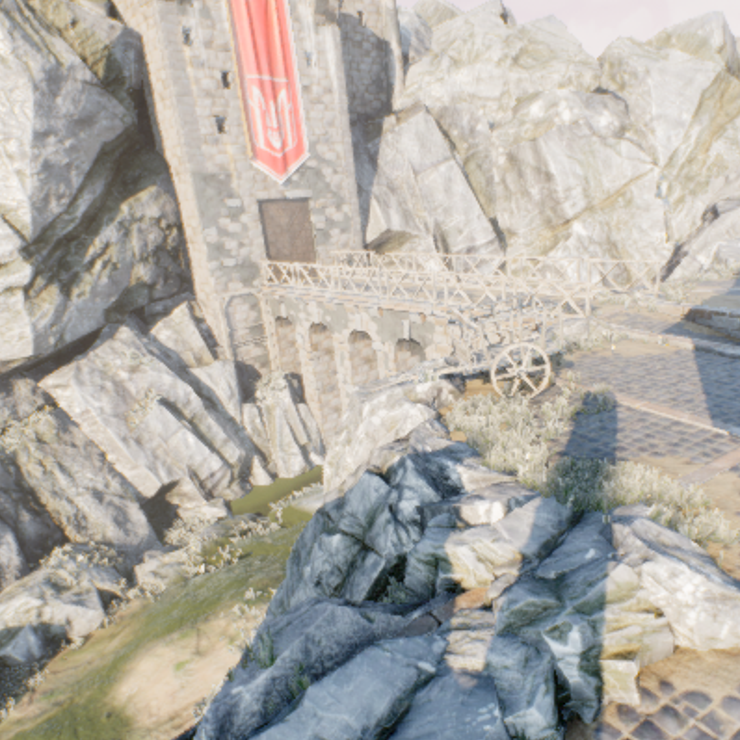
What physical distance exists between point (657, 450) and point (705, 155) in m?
31.0

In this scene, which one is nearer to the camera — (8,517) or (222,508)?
(8,517)

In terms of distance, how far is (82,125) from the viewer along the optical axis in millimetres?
25491

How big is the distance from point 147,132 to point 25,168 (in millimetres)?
7221

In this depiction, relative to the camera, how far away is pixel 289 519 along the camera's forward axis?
22608 millimetres

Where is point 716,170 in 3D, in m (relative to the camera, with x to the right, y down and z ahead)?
(19.51, -11.11, 32.15)

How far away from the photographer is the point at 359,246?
33.9m

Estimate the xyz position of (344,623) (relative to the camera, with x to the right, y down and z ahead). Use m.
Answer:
(-0.22, 2.48, 5.68)

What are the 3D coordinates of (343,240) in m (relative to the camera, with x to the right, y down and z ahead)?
(-1.26, -6.88, 33.26)

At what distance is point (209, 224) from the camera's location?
93.7 feet

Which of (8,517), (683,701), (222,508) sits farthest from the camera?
(222,508)

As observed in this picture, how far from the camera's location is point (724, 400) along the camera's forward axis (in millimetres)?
10401

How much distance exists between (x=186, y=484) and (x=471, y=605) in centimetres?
2196

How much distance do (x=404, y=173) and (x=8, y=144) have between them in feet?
64.7

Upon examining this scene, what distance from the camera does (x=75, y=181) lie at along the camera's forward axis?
25085mm

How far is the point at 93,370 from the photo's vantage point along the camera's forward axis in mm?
25706

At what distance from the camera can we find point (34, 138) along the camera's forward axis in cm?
2375

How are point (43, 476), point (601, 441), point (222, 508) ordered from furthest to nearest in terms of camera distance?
point (222, 508) → point (43, 476) → point (601, 441)

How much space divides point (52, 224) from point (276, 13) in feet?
45.6

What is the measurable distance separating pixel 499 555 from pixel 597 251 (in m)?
30.7

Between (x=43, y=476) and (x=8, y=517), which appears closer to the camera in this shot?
(x=8, y=517)

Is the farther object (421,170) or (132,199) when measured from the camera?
(421,170)

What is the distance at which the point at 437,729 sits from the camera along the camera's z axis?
4.27 meters
